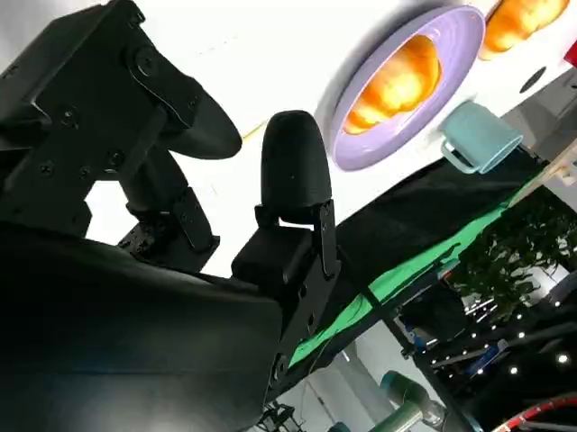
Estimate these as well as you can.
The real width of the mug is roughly 110 mm.
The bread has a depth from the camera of 366 mm.
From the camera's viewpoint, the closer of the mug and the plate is the plate.
